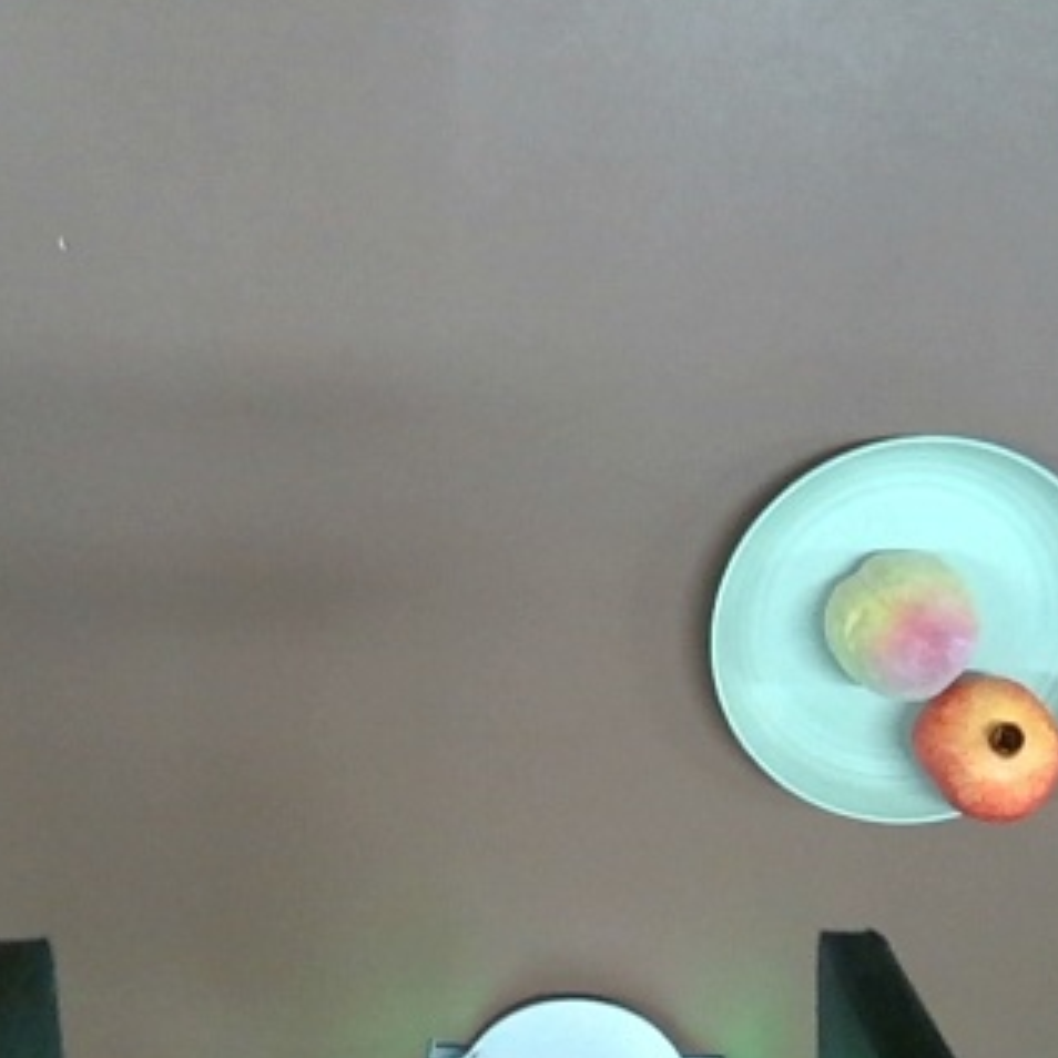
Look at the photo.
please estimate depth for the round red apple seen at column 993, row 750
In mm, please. 663
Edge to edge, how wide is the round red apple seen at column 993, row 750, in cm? 7.2
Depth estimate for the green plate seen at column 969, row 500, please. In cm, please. 70.0
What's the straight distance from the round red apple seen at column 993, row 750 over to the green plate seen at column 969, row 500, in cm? 13.4
